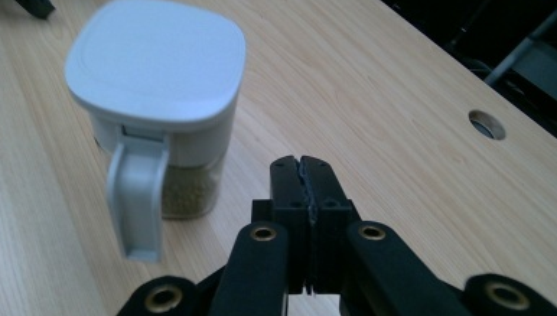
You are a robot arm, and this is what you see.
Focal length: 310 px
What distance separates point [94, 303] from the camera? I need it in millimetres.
Approximately 174 millimetres
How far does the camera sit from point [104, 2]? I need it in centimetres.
Approximately 33.3 centimetres
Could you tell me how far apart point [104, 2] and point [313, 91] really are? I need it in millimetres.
Approximately 246 millimetres
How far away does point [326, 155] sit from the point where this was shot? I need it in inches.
Approximately 11.5 inches
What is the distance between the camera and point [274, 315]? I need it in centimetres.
Approximately 5.0 centimetres
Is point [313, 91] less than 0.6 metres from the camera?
Yes
